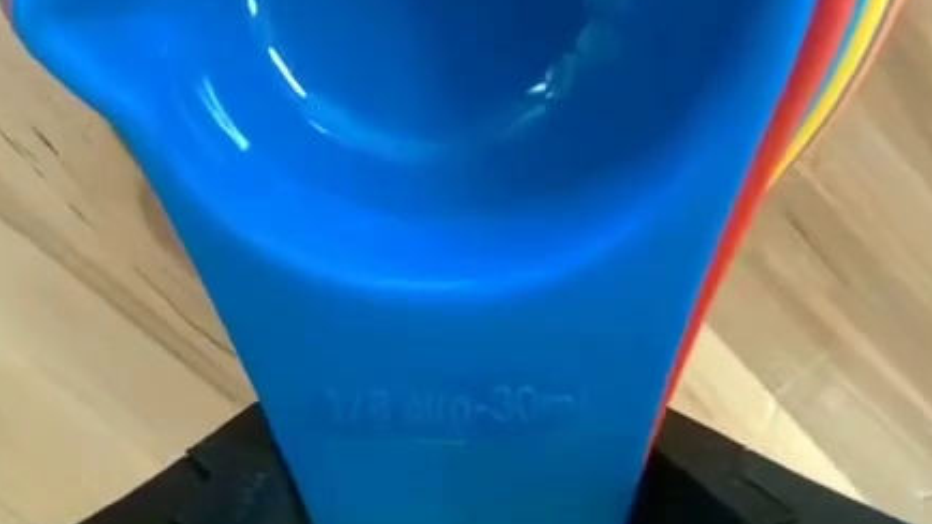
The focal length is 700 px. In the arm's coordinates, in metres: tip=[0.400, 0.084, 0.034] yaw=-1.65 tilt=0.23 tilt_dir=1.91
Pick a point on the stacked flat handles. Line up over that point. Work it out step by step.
Stacked flat handles: at (329, 510)
Spot straight below the gripper: (453, 391)
Gap right in the picture ≈ -0.010 m
Gap up in the picture ≈ 0.007 m, ignoring height (the point only appears below the landing spot because of the viewpoint)
Picture right, in the arm's axes = (cos(yaw), sin(yaw)) = (cos(-1.65), sin(-1.65)) = (-0.079, -0.997)
Picture up, in the arm's axes = (-sin(yaw), cos(yaw)) = (0.997, -0.079)
Move = gap right · picture right + gap up · picture up = -0.010 · (-0.079, -0.997) + 0.007 · (0.997, -0.079) = (0.008, 0.009) m
New position = tip + move = (0.400, 0.084) + (0.008, 0.009) = (0.408, 0.093) m
Distance to move = √(0.008² + 0.009²) = 0.012 m
Lined up before moving (within 0.02 m)? 0.012 < 0.02, so yes
